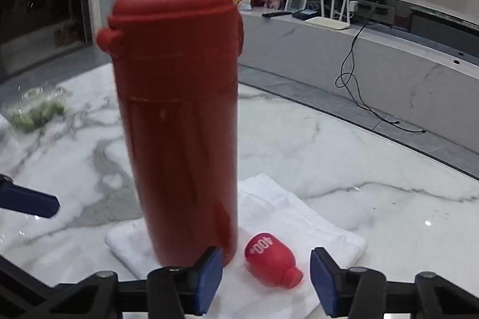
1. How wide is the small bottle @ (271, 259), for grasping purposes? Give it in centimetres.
3.1cm
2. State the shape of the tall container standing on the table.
It is roughly cylindrical.
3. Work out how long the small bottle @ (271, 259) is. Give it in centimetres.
4.4cm
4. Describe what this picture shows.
A gripper with dark blue fingertips reaches toward a small red object with white markings, which lies on a white cloth or napkin beside a tall red flask-like container on a marble-patterned surface.
